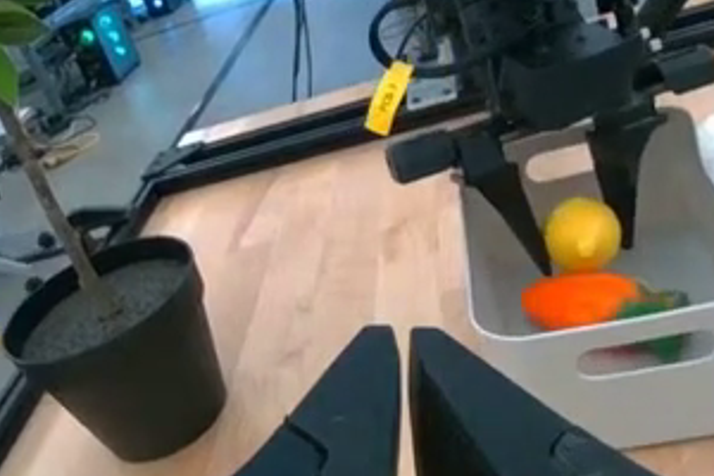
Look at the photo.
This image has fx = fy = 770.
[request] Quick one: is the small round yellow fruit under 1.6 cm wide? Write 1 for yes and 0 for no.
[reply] 0
